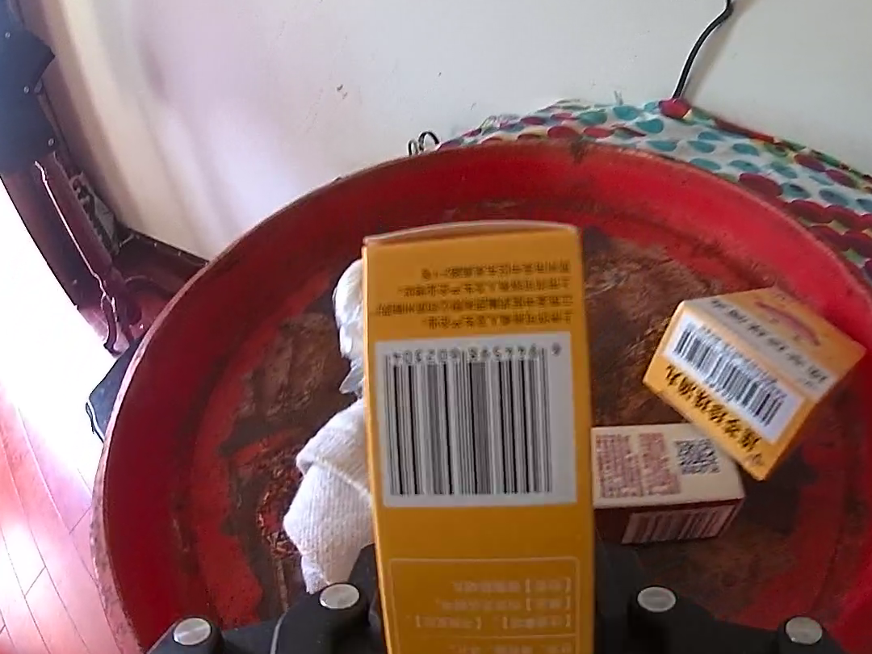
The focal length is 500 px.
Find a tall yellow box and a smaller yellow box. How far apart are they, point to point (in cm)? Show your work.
Tall yellow box: pixel (475, 320), depth ≈ 6.9 cm
Smaller yellow box: pixel (745, 364), depth ≈ 12.5 cm
Gap across the image ≈ 7.2 cm
Depth gap = 12.5 - 6.9 = 5.6 cm
Total distance = √(gap across the image² + depth gap²) = √(7.2² + 5.6²) = 9.1 cm
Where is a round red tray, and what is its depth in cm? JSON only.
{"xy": [238, 371], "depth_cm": 21.4}
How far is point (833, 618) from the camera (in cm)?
11.6
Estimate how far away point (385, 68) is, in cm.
51.5
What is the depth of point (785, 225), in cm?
20.3
